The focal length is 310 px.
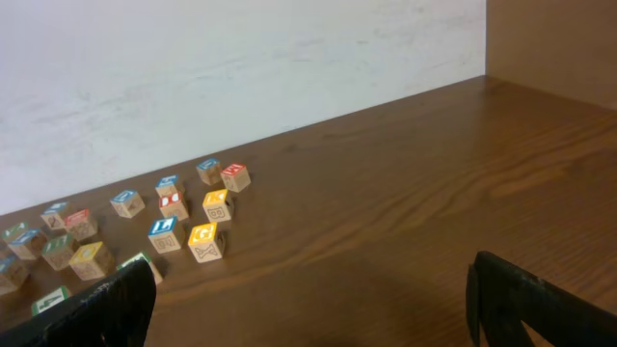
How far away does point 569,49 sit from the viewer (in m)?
0.49

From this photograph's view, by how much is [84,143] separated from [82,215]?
0.557 feet

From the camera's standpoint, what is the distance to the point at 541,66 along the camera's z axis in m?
0.55

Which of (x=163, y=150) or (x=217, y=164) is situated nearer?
(x=217, y=164)

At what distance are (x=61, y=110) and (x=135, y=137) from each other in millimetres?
117

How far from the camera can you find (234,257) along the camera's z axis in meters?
0.35

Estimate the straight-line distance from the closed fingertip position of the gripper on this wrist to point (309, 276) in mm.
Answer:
225

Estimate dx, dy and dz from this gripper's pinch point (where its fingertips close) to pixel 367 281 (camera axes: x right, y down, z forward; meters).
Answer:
(0.058, 0.067, 0.196)

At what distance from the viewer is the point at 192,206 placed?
0.46 meters

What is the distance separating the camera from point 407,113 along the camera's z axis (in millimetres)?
591

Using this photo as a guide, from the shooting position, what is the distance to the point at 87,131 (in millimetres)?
541

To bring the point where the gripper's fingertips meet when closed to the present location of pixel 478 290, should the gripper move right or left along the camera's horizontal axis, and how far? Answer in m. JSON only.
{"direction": "right", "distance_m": 0.051}

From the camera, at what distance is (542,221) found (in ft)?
1.01

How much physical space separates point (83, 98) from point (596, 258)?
2.281 ft

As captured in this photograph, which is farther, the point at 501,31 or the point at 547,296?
the point at 501,31

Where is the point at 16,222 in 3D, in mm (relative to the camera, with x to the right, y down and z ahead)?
(-496, 86, 533)

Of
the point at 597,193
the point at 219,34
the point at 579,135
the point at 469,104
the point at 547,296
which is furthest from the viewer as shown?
the point at 469,104

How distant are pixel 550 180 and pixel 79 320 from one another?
441 millimetres

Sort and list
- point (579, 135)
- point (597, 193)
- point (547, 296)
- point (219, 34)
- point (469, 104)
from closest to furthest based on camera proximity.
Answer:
point (547, 296), point (597, 193), point (579, 135), point (219, 34), point (469, 104)

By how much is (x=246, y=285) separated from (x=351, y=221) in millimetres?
137

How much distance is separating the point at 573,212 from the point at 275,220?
1.048ft

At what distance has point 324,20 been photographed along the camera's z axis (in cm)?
55.2

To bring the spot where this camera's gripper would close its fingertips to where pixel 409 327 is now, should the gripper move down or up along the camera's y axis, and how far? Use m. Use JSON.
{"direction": "down", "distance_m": 0.088}

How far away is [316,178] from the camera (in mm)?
461

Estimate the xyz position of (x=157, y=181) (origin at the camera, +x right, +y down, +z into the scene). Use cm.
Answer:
(-26.4, 1.7, 55.8)

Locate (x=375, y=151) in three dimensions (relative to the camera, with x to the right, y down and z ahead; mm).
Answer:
(110, -32, 494)

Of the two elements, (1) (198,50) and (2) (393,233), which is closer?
(2) (393,233)
